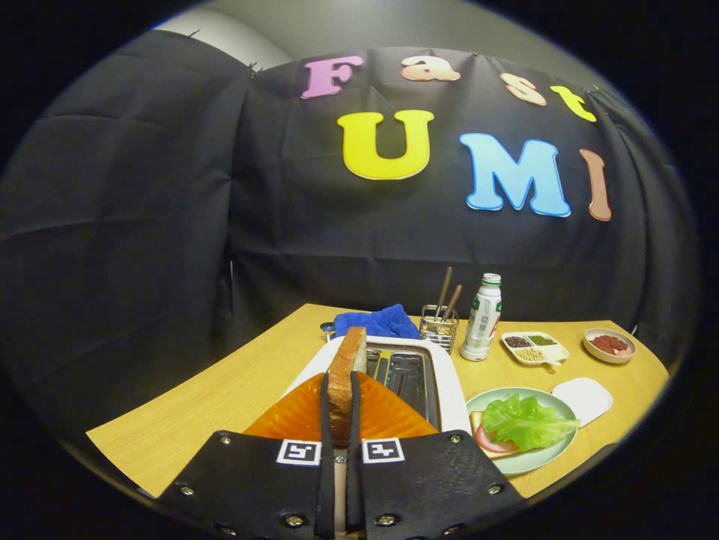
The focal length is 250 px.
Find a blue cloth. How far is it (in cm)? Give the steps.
Pixel: (386, 323)
Edges: (334, 319), (411, 321)
Size in pixels = √((411 - 334)² + (321 - 319)²) = 77 px
Real size ≈ 16.5 cm
Depth = focal length × real size / size in pixels = 250 × 16.5 / 77 = 53.6 cm
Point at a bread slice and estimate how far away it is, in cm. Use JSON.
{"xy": [340, 392], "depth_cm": 11.3}
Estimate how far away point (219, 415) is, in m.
0.280
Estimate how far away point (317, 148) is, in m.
0.728
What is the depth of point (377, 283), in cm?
76.0
